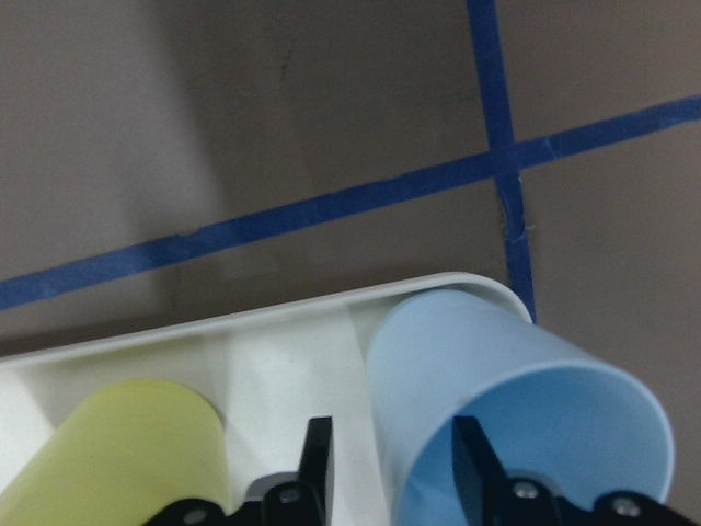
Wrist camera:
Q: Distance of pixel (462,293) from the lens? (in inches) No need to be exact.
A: It's roughly 8 inches from the lens.
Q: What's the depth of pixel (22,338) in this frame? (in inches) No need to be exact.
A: It's about 7 inches away.
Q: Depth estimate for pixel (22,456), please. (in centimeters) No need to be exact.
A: Maybe 19 centimeters.
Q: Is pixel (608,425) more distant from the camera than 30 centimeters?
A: No.
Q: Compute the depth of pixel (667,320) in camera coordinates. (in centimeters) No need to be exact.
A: Maybe 22 centimeters.
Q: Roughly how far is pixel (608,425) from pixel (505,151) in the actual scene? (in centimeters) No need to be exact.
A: That's roughly 10 centimeters.
